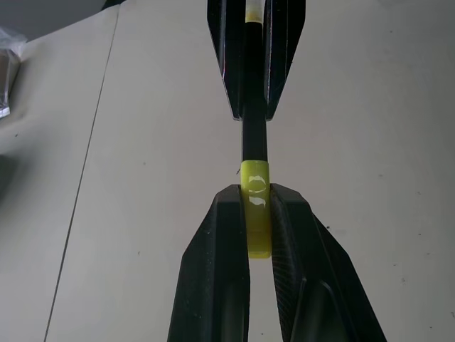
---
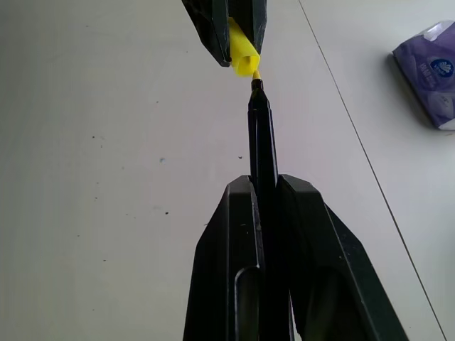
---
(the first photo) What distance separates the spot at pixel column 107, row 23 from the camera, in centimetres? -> 42.4 cm.
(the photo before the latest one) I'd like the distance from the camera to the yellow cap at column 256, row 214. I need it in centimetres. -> 9.0 cm.
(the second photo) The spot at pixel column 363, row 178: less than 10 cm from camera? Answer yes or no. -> No.
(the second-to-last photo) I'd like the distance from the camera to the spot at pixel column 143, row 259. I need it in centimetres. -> 20.1 cm.
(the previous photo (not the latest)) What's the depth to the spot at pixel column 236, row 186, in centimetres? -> 9.5 cm.
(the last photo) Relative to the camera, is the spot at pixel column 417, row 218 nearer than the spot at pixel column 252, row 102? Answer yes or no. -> No.
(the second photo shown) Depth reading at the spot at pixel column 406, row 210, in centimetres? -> 24.8 cm.
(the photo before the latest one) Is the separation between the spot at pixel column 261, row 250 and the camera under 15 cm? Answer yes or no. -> Yes.
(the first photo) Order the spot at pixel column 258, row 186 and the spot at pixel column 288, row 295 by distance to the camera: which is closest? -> The spot at pixel column 288, row 295.
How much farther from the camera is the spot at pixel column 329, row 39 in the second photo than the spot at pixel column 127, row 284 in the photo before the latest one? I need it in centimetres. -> 13.4 cm.
